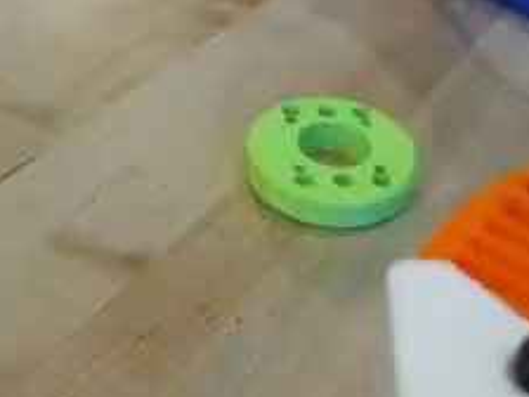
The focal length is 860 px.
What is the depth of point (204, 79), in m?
0.504
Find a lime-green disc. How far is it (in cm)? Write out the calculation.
Position in the image: (334, 168)
Edge pixels: (246, 163), (416, 163)
Size in pixels = 416 - 246 = 170 px
Actual size ~ 8.6 cm
Depth = focal length * actual size / size in pixels = 860 * 8.6 / 170 = 43.5 cm
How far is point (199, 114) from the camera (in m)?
0.476
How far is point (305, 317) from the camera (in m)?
0.371
